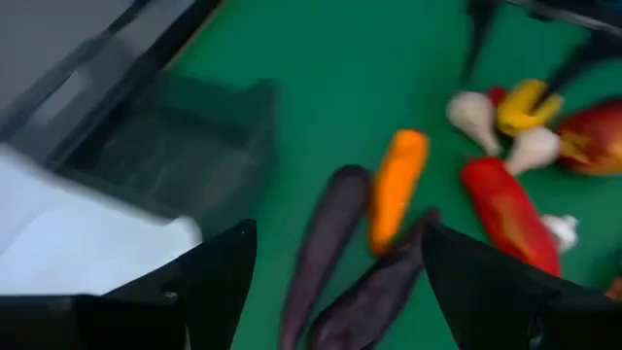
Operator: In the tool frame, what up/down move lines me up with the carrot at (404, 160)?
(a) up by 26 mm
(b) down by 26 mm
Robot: b
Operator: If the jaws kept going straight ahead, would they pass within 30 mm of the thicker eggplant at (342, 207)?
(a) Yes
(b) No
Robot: b
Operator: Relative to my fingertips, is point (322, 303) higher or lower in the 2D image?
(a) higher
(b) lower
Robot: b
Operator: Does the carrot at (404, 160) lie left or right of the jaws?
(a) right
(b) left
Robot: a
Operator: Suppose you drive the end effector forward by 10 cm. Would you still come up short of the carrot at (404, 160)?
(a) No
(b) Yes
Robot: b
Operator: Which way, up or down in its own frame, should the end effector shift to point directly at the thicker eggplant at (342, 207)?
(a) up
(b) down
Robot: b
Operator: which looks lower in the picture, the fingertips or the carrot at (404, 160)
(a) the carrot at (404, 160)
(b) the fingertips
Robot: b
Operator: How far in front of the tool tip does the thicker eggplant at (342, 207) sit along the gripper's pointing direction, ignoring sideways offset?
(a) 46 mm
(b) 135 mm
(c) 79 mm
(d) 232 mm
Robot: b
